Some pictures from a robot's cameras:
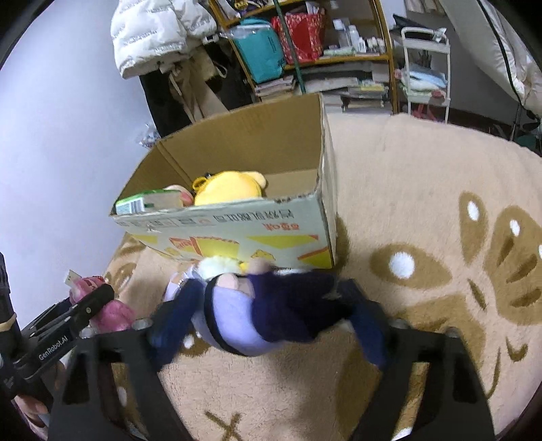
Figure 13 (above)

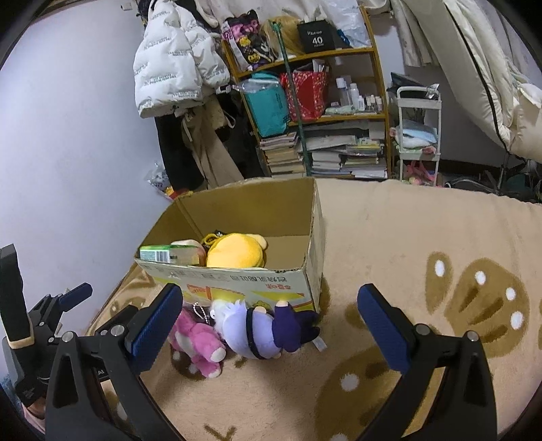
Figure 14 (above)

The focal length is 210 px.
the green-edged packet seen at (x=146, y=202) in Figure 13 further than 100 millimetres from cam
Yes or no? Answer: Yes.
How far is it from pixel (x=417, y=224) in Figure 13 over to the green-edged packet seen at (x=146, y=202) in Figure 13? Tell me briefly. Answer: About 279 millimetres apart.
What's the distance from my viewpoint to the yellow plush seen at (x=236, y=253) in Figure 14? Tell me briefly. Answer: Roughly 299 millimetres.
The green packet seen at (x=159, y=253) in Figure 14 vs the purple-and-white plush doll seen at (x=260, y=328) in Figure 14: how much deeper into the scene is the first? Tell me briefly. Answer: That's about 42 millimetres.
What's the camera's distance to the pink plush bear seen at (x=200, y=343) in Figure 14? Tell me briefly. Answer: Its depth is about 209 millimetres.
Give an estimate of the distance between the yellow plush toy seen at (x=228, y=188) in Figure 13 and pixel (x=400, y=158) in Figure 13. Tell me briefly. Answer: About 238 millimetres, straight-line.
